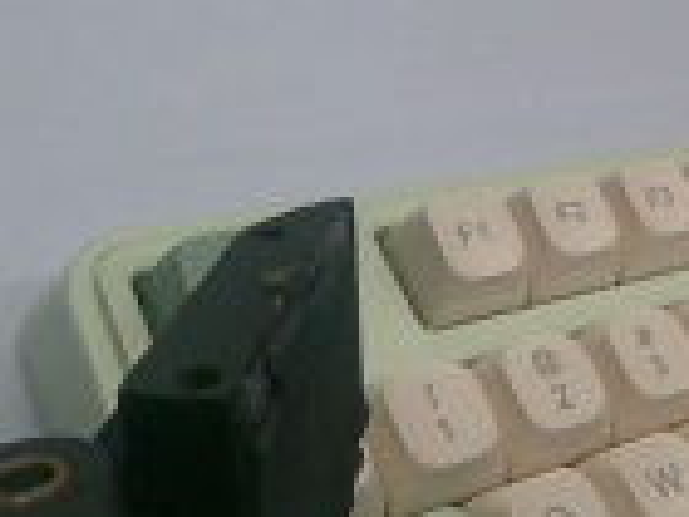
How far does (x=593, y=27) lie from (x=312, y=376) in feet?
0.725

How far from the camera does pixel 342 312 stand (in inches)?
3.95

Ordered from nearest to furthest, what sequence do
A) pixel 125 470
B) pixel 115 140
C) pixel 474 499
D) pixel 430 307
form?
pixel 125 470 → pixel 474 499 → pixel 430 307 → pixel 115 140

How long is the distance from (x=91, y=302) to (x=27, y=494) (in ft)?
0.263

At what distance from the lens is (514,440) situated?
145 millimetres

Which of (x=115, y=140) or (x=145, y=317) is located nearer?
(x=145, y=317)

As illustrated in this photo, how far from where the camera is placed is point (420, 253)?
0.531ft

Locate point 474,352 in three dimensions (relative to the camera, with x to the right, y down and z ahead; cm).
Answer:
(2.0, 1.4, 15.8)

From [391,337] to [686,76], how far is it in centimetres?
16.1

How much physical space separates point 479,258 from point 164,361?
0.087 m

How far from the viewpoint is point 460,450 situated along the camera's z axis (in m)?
0.138

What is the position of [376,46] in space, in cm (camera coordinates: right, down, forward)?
(0.8, -5.0, 25.8)

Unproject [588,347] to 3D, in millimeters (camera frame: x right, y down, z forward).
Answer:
(37, 13, 157)

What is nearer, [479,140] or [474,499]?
[474,499]

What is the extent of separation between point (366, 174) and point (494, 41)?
68 millimetres

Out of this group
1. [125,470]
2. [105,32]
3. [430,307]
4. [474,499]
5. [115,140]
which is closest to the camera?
[125,470]

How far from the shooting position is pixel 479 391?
14.4 cm

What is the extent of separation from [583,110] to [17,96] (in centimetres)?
12.6

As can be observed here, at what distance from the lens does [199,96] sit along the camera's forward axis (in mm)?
233

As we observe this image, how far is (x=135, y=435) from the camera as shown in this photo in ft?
0.250

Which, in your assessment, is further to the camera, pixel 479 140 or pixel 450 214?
pixel 479 140

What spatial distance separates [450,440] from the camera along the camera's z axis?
139mm

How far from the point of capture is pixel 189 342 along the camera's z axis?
8.3cm
